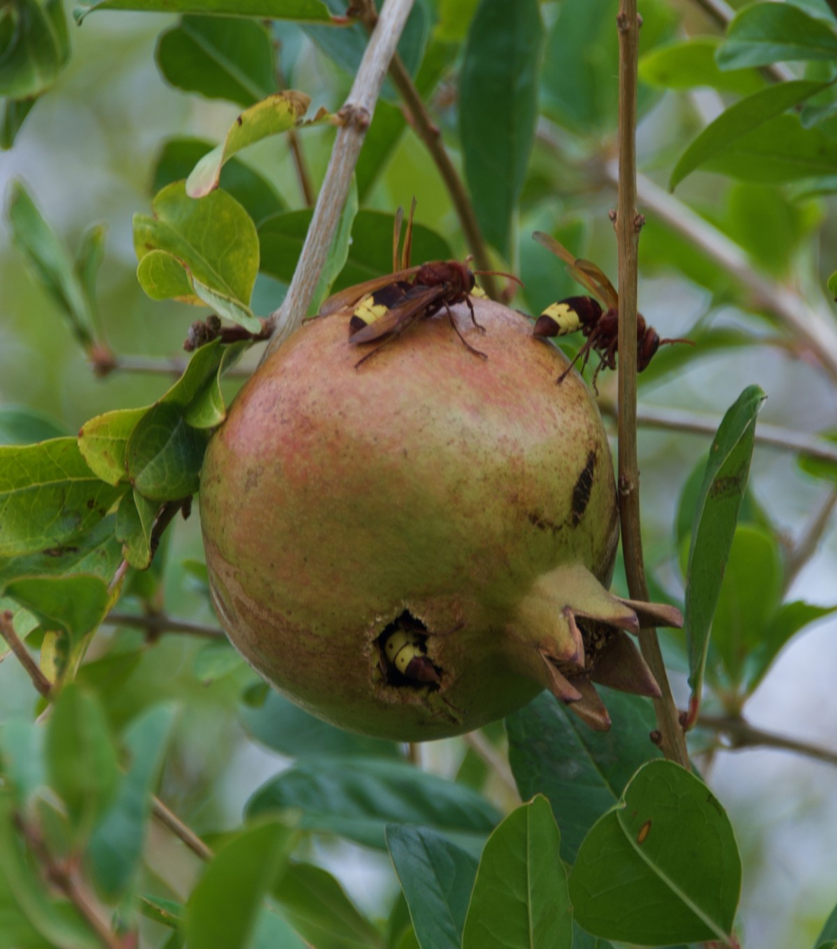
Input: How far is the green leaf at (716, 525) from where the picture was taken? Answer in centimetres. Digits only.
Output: 32.2
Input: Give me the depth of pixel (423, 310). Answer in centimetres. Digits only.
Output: 30.9
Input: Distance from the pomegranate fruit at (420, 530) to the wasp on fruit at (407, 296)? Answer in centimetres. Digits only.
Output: 4.8
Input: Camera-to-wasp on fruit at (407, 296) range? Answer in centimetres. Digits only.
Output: 31.0
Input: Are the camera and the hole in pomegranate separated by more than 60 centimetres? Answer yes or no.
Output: no
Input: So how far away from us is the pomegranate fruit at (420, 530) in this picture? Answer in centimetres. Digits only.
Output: 28.6
